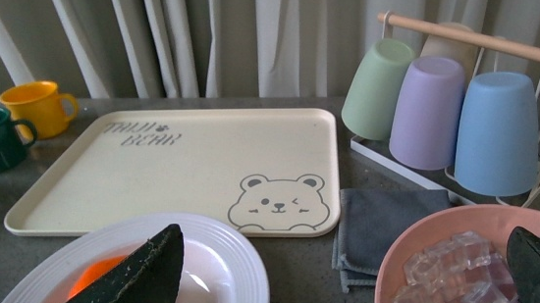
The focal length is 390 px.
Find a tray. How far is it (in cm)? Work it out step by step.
Pixel: (255, 170)
Edges: (45, 172), (338, 172)
Apparent size = 338 - 45 = 293 px
Physical size: about 38.2 cm
Distance from the camera = focal length * physical size / apparent size = 390 * 38.2 / 293 = 50.8 cm
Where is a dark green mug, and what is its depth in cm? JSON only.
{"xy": [13, 149], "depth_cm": 53.6}
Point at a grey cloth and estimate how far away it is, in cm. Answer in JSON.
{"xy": [375, 218], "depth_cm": 42.0}
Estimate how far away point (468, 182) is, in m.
0.39
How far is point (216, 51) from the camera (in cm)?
64.7
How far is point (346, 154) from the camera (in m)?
0.54
